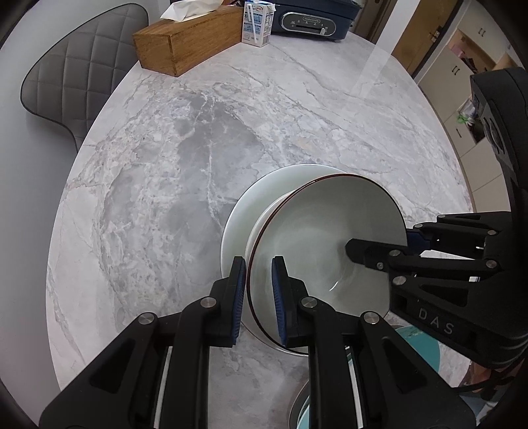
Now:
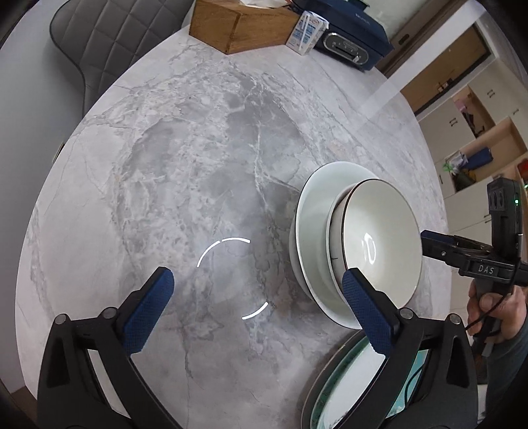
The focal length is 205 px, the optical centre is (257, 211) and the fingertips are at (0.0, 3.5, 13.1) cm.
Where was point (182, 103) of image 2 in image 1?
[137, 146]
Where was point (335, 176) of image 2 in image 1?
[279, 183]
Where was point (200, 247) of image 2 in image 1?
[167, 280]
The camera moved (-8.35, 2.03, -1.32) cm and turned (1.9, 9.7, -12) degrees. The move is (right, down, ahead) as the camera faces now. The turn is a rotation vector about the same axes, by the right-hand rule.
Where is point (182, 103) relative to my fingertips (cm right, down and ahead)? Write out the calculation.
Match in image 1: (137, 146)
Lens distortion: too large to triangulate
Estimated depth ≈ 22.1 cm
Right of the camera ≈ -9.5 cm
Down from the camera ≈ -13.7 cm
From the fingertips = (right, down, depth) - fingertips = (-9.5, -13.7, 22.1) - (0.0, 3.5, 13.1) = (-9.5, -17.2, 9.0) cm
Is that point where the fingertips would close? no
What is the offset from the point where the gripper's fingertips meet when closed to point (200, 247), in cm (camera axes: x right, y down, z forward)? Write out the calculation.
Match in image 1: (167, 280)
Lens distortion: too large to triangulate
Estimated depth ≈ 17.8 cm
Right of the camera ≈ -5.1 cm
Down from the camera ≈ 3.2 cm
From the fingertips = (right, down, depth) - fingertips = (-5.1, 3.2, 17.8) - (0.0, 3.5, 13.1) = (-5.1, -0.3, 4.7) cm
Is that point where the fingertips would close? no
